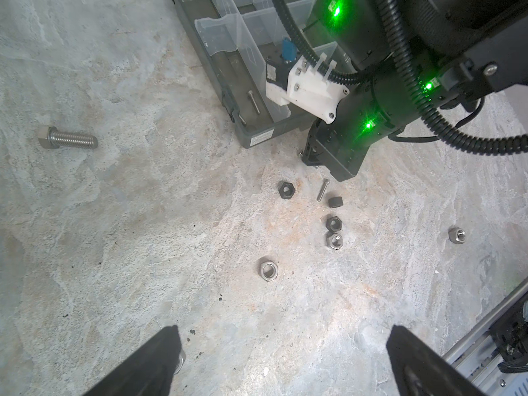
Should a hand pushing the thick screw @ (x=51, y=138) toward the gripper rest on its right side, camera's view? Format: JSON
=> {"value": "no"}
Looking from the bottom of the picture upward, is the silver nut @ (x=333, y=240) seen later than the thick screw @ (x=51, y=138)? Format: JSON
=> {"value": "no"}
Where, left or right, would the thick screw @ (x=51, y=138) be in a left-right mirrored copy of the picture? Format: JSON
=> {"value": "right"}
